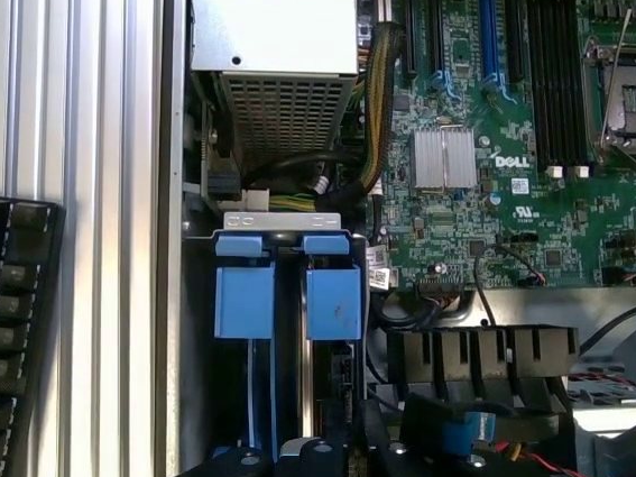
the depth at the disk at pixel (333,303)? Estimated at 164 mm.
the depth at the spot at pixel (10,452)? Estimated at 270 mm.
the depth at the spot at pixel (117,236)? Estimated at 313 mm.
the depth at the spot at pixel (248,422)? Estimated at 181 mm.
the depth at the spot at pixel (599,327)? Estimated at 327 mm.
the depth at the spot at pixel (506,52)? Estimated at 327 mm.
